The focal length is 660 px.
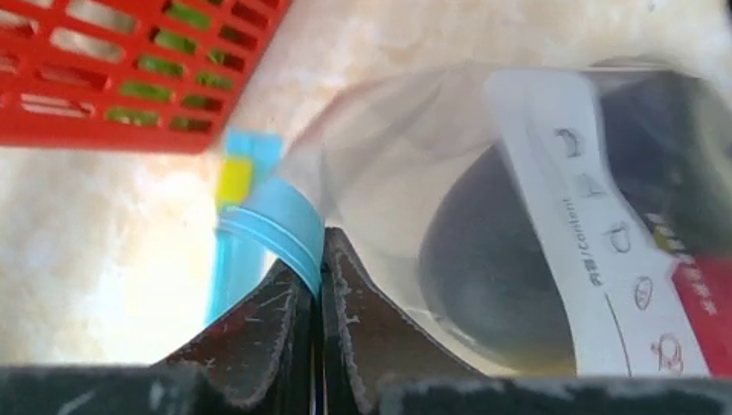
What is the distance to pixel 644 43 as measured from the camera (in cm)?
32.3

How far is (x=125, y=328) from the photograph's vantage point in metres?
0.433

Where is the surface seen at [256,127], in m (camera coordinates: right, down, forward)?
(-0.068, -0.050, 0.407)

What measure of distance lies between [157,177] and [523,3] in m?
0.255

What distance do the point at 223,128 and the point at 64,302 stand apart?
0.172 m

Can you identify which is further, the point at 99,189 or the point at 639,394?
the point at 99,189

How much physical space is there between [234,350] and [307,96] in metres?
0.323

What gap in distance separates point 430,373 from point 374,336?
0.57 inches

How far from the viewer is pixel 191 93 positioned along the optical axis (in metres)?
0.366

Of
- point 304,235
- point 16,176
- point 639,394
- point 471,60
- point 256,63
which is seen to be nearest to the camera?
point 639,394

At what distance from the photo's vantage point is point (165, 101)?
1.140 ft

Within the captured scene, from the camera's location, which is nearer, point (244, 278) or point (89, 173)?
point (244, 278)

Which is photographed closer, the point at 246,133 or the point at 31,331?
the point at 246,133

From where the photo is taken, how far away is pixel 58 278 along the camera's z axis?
46.1cm

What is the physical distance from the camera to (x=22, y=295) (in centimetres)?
47.4

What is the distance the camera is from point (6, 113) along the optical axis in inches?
10.34

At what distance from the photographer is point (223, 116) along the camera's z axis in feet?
1.305

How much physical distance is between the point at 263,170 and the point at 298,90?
5.3 cm

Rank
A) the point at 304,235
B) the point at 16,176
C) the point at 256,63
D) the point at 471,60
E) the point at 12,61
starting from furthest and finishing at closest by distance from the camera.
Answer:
the point at 16,176
the point at 256,63
the point at 471,60
the point at 12,61
the point at 304,235

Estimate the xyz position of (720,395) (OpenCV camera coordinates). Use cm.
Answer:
(1.8, 1.0, 3.5)

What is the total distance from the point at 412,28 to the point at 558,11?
80 mm

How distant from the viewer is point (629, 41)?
0.326m

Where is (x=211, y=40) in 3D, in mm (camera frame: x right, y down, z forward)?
(-84, -90, 348)
